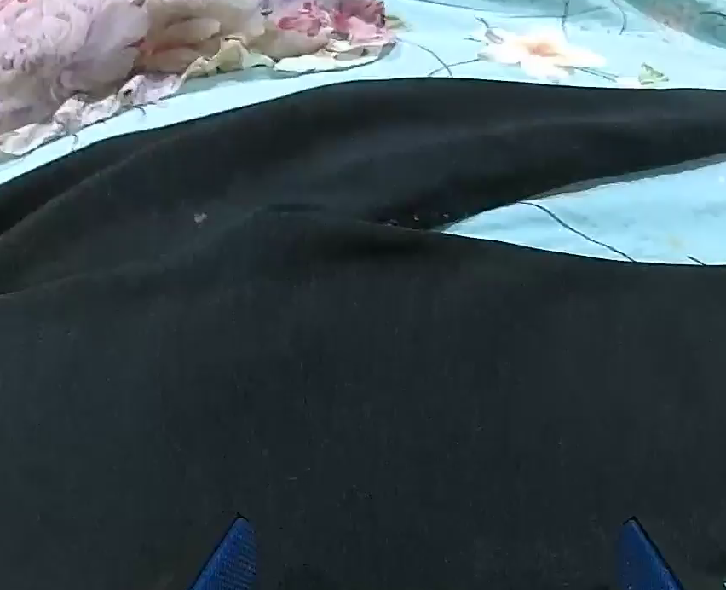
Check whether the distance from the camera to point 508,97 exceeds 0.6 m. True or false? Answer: False
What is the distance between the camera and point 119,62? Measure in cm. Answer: Point 119,62 lies at roughly 37.2 cm from the camera.
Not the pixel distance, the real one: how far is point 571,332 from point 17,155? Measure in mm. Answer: In the real scene, point 571,332 and point 17,155 are separated by 409 mm, point to point.
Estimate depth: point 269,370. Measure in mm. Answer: Point 269,370 has a depth from the camera of 170 mm.
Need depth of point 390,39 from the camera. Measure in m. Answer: Point 390,39 is at a depth of 0.414 m.
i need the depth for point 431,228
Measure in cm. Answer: Along the camera's viewing axis, point 431,228 is 23.2 cm out.
